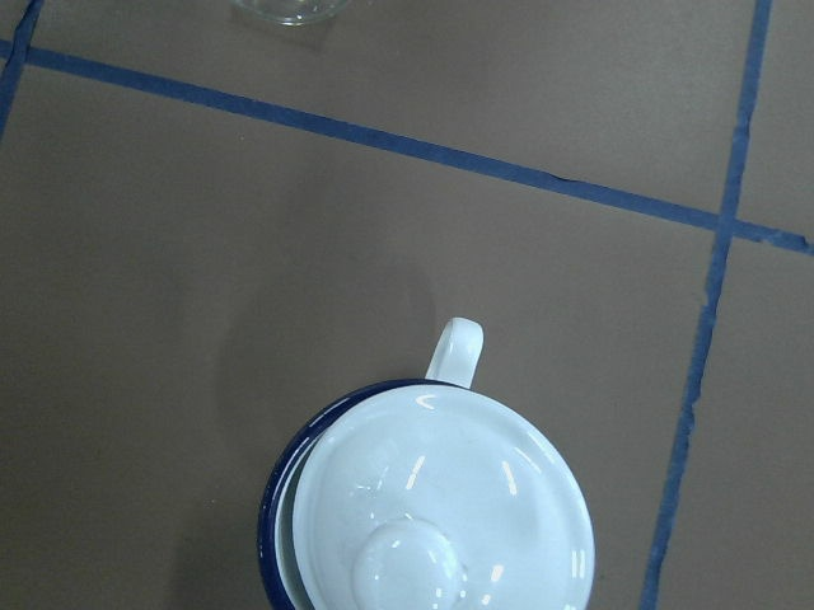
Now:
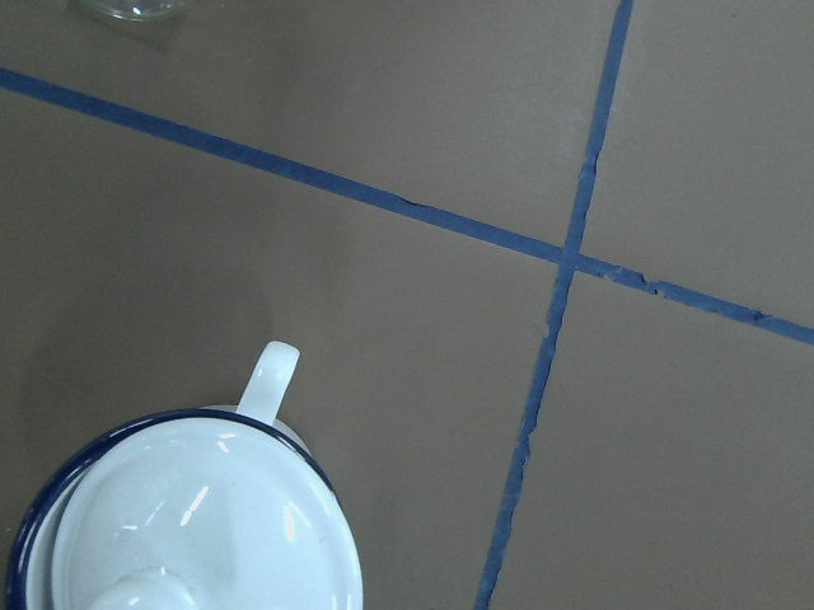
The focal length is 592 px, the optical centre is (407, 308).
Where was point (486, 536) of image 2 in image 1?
[654, 506]
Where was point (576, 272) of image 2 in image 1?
[734, 238]
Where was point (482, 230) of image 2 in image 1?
[634, 202]
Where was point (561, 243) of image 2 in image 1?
[716, 210]
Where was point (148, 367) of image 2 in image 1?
[325, 351]
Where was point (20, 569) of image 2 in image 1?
[269, 532]
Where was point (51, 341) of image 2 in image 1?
[239, 330]
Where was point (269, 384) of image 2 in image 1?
[463, 356]
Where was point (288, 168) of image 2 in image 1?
[441, 154]
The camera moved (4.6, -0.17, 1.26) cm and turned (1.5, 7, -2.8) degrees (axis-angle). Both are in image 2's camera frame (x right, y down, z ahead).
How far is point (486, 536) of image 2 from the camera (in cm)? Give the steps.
In image 1: (654, 506)
Lens distortion: small
Without the rotation = (654, 506) rotated by (-1.5, -7, 2.8) degrees = (565, 525)
Parallax in x = 565 − 486 = 79 px
Pixels from centre = 565 − 407 = 158 px
Depth = (focal length × move right − pixels from centre × move ahead) / parallax = (592 × 4.6 − 158 × 1.26) / 79 = (2723.2 − 199.08) / 79 = 2524.12 / 79 = 32.0 cm
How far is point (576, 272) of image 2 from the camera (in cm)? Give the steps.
In image 1: (734, 238)
Lens distortion: small
Without the rotation = (734, 238) rotated by (-1.5, -7, 2.8) degrees = (647, 271)
Parallax in x = 647 − 576 = 71 px
Pixels from centre = 647 − 407 = 240 px
Depth = (focal length × move right − pixels from centre × move ahead) / parallax = (592 × 4.6 − 240 × 1.26) / 71 = (2723.2 − 302.4) / 71 = 2420.8 / 71 = 34.1 cm
